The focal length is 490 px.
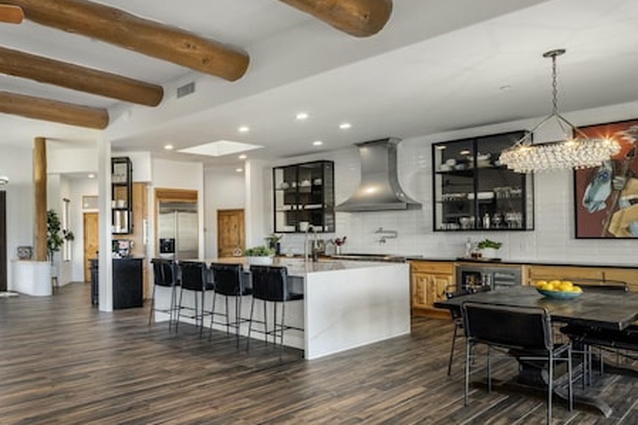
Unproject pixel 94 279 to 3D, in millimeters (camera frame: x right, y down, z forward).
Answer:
(-4097, 1218, 8478)

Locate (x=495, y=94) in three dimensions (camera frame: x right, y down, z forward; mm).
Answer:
(1895, -1282, 5549)

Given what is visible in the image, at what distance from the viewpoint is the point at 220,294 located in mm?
5962

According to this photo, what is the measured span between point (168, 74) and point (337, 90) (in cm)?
237

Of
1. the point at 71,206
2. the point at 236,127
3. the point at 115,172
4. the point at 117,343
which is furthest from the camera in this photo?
the point at 71,206

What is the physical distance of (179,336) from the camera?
593cm

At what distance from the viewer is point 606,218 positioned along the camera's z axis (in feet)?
21.2

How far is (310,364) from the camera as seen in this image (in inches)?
188

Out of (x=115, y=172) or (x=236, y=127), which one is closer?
(x=236, y=127)

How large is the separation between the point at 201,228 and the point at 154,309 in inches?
140

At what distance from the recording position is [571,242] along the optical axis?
22.2ft

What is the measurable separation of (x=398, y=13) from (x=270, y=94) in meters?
1.66

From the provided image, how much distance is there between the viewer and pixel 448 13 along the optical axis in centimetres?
373

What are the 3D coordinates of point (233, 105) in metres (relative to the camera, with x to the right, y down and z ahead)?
(-0.99, -1.23, 5.56)

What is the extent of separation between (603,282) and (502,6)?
3012mm

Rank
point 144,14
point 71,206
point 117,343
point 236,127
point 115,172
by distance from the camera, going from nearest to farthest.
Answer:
1. point 144,14
2. point 117,343
3. point 236,127
4. point 115,172
5. point 71,206

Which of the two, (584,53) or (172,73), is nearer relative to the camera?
(584,53)

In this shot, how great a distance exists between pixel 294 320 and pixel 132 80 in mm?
3696

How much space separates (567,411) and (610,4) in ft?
9.22

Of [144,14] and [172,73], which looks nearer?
[144,14]

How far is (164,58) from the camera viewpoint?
459cm

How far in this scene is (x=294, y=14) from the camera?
445cm

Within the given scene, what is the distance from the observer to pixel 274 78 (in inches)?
193
